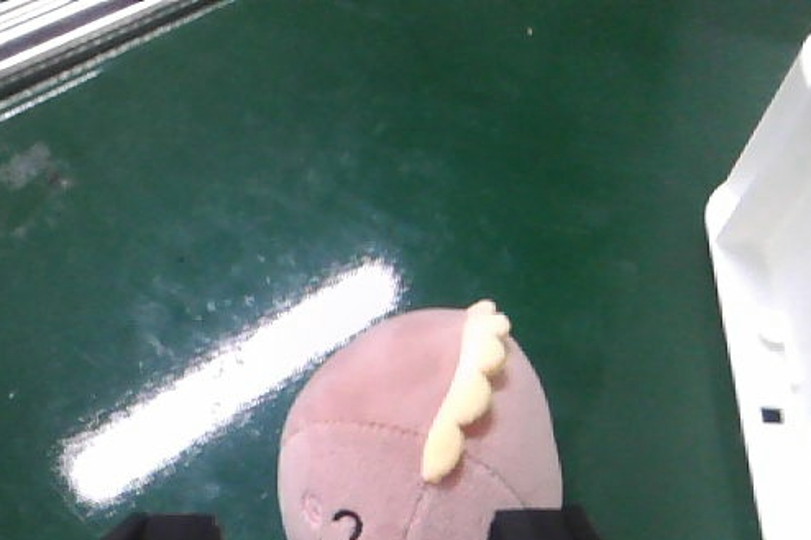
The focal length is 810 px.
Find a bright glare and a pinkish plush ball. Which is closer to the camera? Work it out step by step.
Bright glare: at (107, 460), depth ≈ 28.3 cm
Pinkish plush ball: at (417, 434), depth ≈ 20.2 cm
Comparison: 20.2 < 28.3
Closer: pinkish plush ball
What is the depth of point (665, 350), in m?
0.30
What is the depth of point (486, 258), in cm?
32.4
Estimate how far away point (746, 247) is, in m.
0.31
